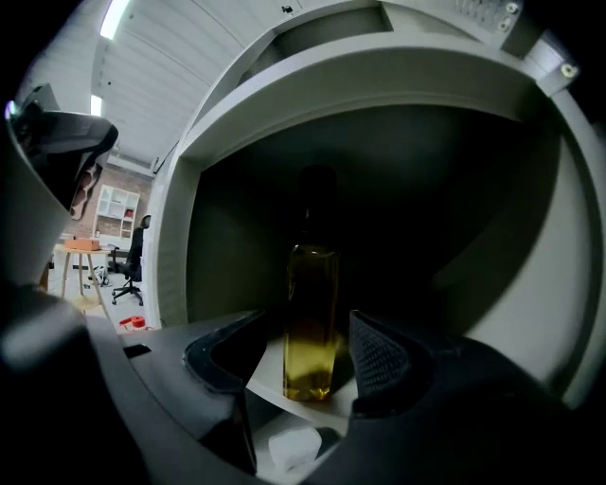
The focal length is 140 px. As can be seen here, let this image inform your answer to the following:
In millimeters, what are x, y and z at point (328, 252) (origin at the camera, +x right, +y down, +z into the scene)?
(13, 7, 80)

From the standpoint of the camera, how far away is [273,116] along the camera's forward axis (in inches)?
2.52

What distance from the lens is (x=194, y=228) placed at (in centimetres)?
12.6

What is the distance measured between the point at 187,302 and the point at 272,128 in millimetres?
167

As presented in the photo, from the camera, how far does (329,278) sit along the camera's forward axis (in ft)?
0.249

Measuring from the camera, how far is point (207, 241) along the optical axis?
0.450 feet

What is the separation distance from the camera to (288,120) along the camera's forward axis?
0.066m

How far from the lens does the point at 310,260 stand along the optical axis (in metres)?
0.080

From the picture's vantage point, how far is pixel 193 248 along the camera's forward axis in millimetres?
124

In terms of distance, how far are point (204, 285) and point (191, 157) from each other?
0.416ft

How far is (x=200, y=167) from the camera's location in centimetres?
10.7

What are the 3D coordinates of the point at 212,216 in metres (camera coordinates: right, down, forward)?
(-0.105, -0.027, 0.143)

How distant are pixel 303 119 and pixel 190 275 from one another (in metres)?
0.162

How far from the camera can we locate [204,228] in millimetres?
135

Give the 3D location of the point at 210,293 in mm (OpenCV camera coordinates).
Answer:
(-103, 57, 133)

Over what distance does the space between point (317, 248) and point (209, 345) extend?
2.87 inches
